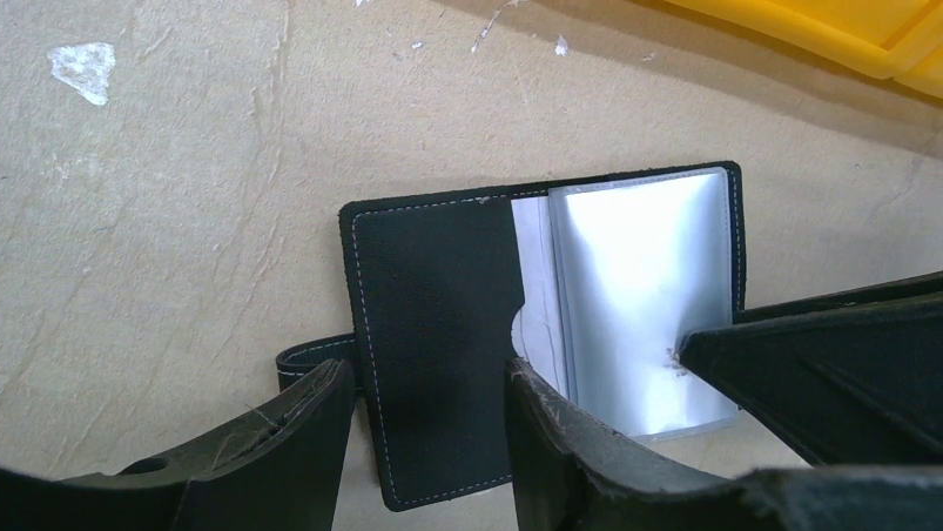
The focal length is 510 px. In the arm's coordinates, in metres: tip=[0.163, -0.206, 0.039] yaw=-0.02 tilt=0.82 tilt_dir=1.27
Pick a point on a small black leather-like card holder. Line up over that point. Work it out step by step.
Small black leather-like card holder: at (430, 341)
Where the gripper would land: (412, 359)
Error right in the image ≈ 0.007 m
Error up in the image ≈ 0.005 m
Image right, in the arm's axes = (cos(yaw), sin(yaw)) = (cos(-0.02), sin(-0.02)) = (1.000, -0.020)
Image up, in the arm's axes = (-sin(yaw), cos(yaw)) = (0.020, 1.000)
Move = error right × image right + error up × image up = 0.007 × (1.000, -0.020) + 0.005 × (0.020, 1.000) = (0.007, 0.005) m
Goal = tip + move = (0.163, -0.206) + (0.007, 0.005) = (0.170, -0.201) m
Distance to move = √(0.007² + 0.005²) = 0.009 m
Already lined up (within 0.02 m)? 0.009 < 0.02, so yes
